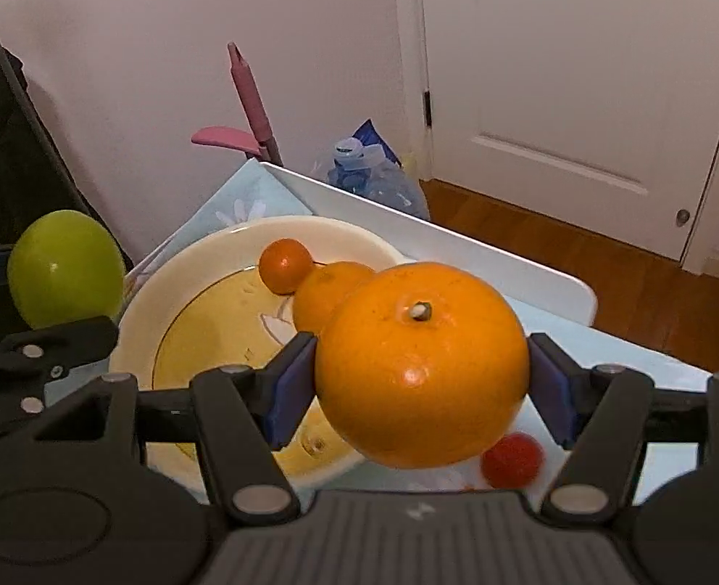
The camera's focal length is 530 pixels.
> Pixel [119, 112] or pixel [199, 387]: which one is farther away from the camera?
pixel [119, 112]
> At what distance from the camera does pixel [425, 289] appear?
13.2cm
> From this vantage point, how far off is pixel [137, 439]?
8.0cm
